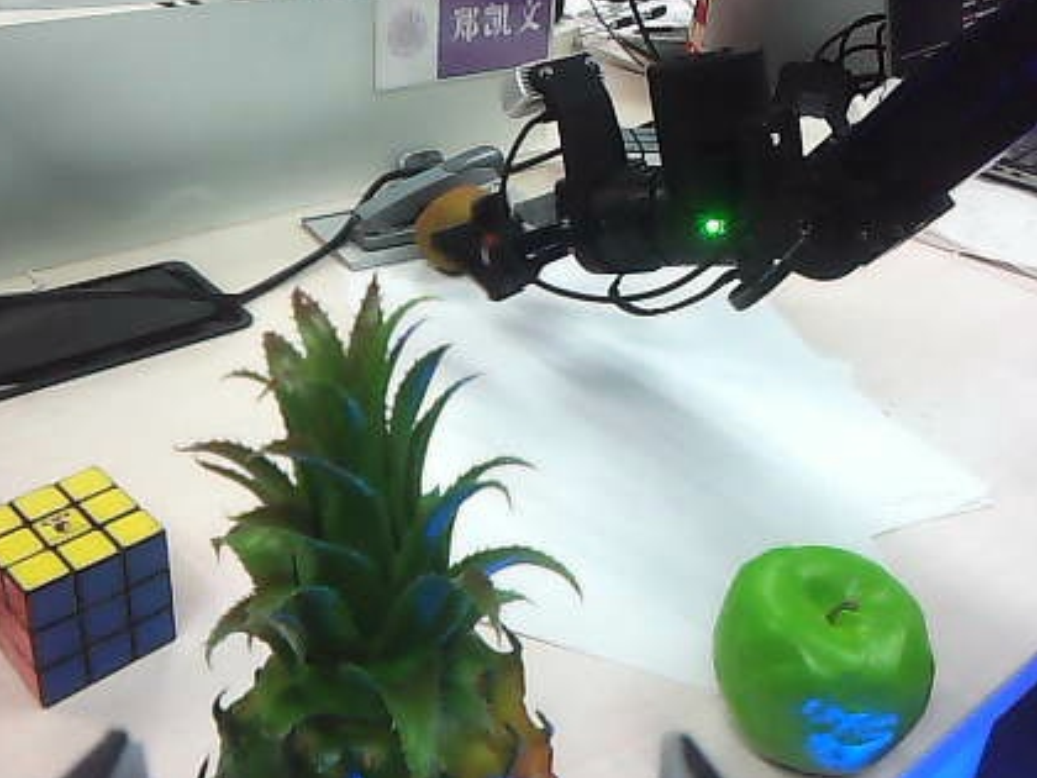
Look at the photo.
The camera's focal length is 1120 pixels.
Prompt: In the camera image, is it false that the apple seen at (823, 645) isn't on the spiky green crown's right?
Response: yes

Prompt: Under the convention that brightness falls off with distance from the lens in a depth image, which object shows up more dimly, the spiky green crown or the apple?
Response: the apple

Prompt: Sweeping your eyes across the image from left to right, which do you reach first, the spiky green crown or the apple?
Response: the spiky green crown

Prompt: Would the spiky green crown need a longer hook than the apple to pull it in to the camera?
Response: no

